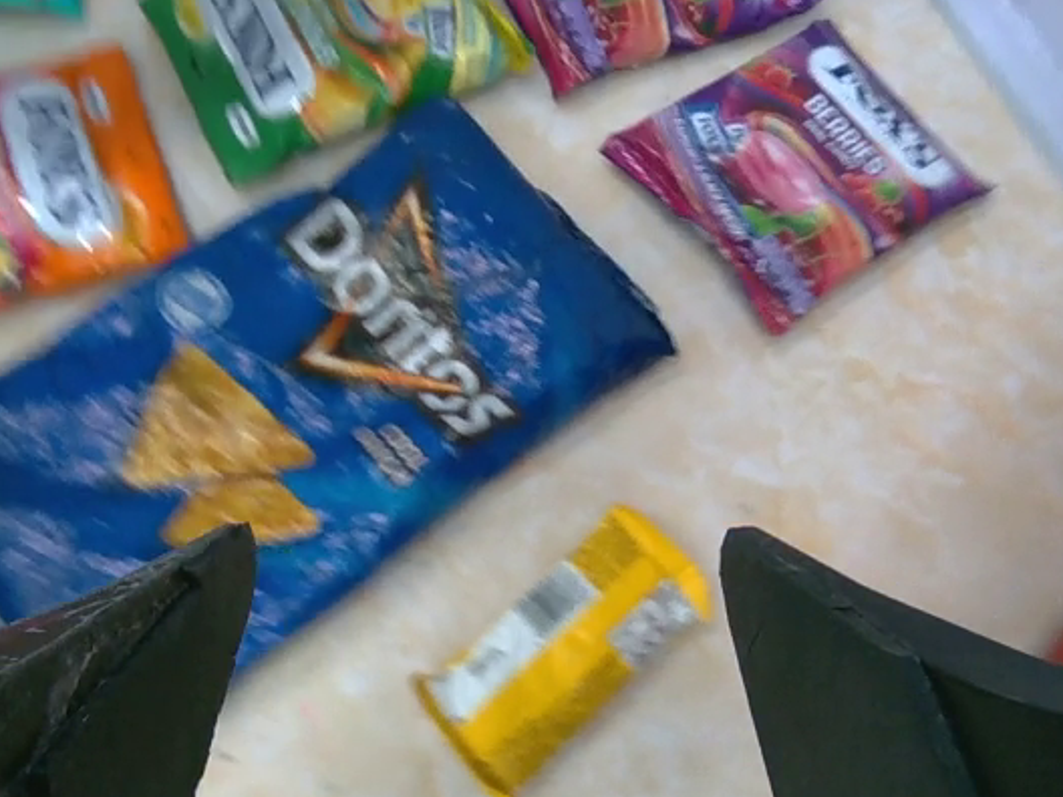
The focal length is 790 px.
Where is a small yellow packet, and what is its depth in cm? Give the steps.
Position in the image: (564, 651)
Opposite edges: (455, 750), (684, 556)
Span in the image = √((684 − 455)² + (750 − 556)²) = 300 px
Actual span ≈ 12.5 cm
Depth = focal length × actual span ÷ span in the image = 790 × 12.5 ÷ 300 = 32.9 cm
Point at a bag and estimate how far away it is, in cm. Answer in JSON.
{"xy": [341, 363], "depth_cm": 34.8}
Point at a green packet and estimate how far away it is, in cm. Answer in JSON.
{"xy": [300, 43], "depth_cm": 38.6}
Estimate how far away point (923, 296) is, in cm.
40.8
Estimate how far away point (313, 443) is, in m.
0.34
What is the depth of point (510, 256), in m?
0.36
